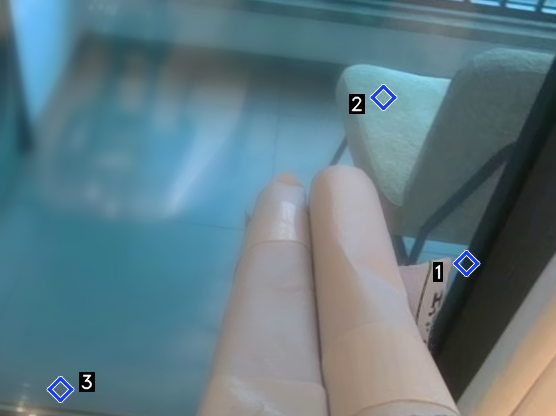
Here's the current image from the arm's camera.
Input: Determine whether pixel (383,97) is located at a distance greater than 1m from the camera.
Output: No
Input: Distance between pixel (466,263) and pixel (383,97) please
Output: 0.257m
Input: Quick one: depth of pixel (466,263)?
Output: 0.797m
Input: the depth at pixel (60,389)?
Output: 1.083m
